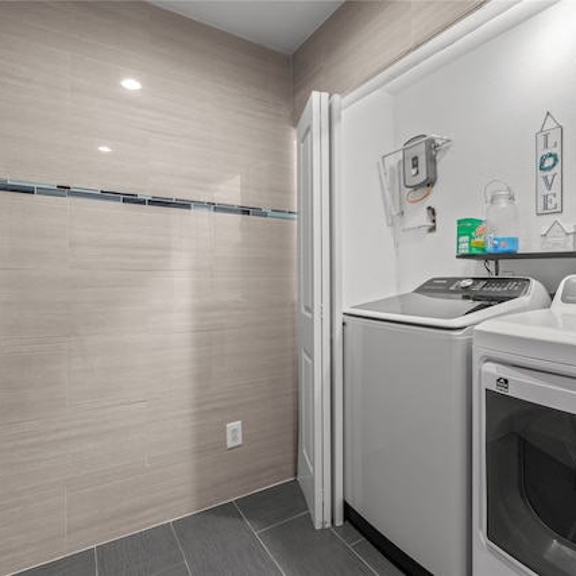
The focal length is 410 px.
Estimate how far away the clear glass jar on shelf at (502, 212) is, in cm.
176.6
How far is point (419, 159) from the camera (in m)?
2.13
